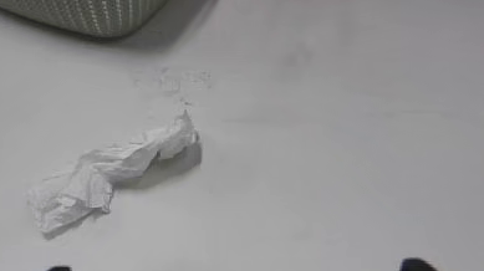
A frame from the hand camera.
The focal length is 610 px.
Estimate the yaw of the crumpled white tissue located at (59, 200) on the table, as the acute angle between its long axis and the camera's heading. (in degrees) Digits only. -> 65
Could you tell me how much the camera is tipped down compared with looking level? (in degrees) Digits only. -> 46
